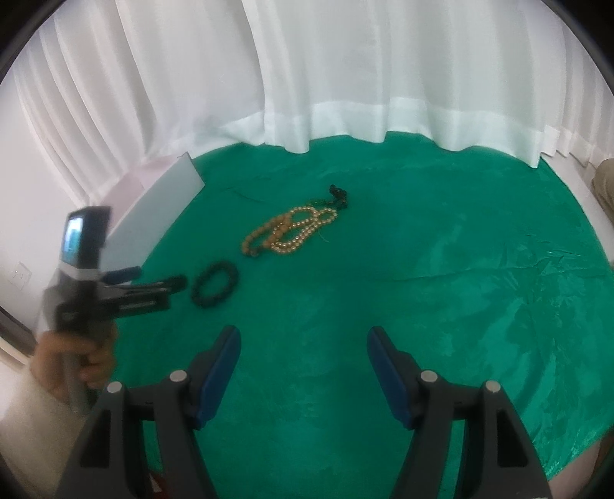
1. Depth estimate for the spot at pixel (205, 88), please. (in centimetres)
44.2 centimetres
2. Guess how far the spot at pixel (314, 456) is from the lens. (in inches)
6.6 inches
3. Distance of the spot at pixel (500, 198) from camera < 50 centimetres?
Yes
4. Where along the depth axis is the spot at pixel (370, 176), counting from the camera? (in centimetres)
38.4 centimetres
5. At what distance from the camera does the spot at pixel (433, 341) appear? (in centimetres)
20.9 centimetres
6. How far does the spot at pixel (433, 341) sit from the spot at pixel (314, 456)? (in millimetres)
166 millimetres
